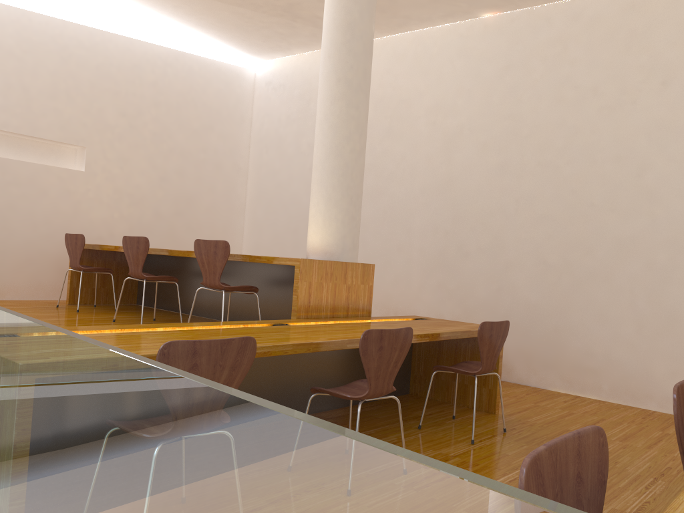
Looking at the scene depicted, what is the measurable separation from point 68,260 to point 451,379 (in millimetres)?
4239

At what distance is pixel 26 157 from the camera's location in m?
6.10

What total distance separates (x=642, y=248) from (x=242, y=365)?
390 cm

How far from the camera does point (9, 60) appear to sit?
574cm

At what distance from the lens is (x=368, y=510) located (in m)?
0.65

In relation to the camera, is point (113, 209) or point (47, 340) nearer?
point (47, 340)

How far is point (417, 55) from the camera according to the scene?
6312 mm

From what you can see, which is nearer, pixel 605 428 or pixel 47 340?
pixel 47 340

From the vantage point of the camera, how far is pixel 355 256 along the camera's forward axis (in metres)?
4.79

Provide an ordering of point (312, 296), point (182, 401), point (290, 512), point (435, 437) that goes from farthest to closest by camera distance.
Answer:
point (312, 296)
point (435, 437)
point (182, 401)
point (290, 512)

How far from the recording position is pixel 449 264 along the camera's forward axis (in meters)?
5.90

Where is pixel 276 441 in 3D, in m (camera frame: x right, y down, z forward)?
(-0.08, 0.24, 0.76)

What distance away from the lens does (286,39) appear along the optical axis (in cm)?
702

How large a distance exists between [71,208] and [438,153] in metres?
3.89

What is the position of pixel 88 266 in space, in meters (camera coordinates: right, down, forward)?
(-2.42, 0.10, 5.66)

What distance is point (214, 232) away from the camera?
766cm

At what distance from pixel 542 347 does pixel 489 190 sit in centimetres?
154

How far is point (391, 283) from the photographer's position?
20.9 ft

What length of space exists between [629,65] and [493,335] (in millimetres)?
2894

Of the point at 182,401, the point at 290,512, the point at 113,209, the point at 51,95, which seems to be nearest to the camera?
the point at 290,512

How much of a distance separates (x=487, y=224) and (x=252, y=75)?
13.5 feet

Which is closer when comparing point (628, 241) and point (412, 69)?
point (628, 241)

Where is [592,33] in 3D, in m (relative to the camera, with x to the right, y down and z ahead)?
(2.16, -1.92, 5.11)
